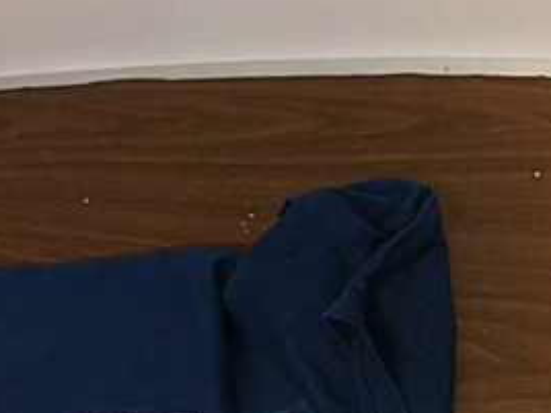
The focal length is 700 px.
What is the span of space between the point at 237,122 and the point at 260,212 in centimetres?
9.7

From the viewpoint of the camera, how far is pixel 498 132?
48.1 centimetres

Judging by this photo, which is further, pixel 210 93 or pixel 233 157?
pixel 210 93

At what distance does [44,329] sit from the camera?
0.473 metres

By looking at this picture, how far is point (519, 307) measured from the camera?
0.395 metres

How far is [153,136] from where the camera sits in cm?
56.8

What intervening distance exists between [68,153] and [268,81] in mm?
182

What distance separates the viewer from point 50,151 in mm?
593

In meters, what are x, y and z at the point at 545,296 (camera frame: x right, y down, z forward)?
(0.162, 0.055, 0.395)

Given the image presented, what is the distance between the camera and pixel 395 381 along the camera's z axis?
36.5 centimetres

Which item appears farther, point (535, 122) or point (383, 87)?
point (383, 87)

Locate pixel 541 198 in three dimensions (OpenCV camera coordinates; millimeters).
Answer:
(175, -6, 438)

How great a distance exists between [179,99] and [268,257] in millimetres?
225

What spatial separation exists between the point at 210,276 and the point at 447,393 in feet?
0.529

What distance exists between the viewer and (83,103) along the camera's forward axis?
622mm

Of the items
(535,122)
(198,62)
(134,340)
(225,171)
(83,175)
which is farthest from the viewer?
(198,62)

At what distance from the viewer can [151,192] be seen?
53.0 centimetres

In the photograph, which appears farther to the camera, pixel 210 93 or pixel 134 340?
pixel 210 93

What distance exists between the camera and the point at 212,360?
0.403 metres

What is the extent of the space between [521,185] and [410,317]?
13.3 cm

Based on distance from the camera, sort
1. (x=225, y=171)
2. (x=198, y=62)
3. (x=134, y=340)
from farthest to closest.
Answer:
(x=198, y=62)
(x=225, y=171)
(x=134, y=340)

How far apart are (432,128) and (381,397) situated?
0.713ft

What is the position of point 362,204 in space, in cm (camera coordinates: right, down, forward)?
(5.6, -0.1, 44.2)
